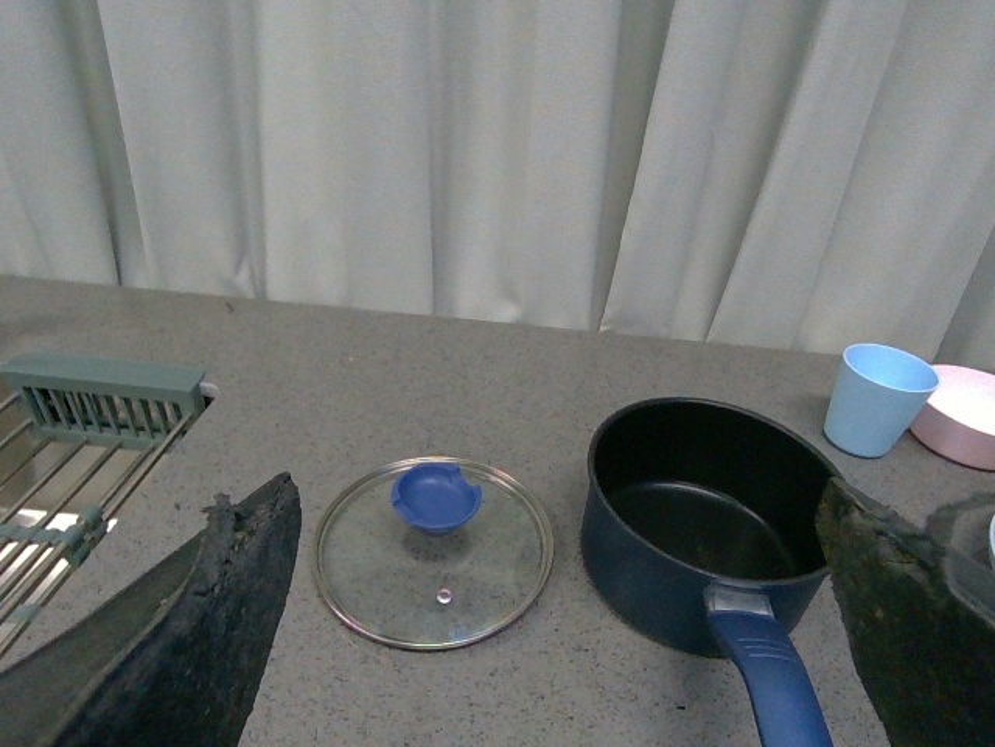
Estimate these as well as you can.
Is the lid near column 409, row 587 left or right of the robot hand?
left
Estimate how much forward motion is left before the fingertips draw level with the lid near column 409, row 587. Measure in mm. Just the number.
212
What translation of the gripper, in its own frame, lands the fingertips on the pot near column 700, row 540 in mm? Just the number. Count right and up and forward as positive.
141, -264, 260
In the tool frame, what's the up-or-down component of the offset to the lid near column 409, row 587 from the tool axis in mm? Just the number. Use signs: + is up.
-258
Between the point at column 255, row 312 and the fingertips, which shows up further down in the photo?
the fingertips
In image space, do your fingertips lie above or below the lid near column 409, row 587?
above
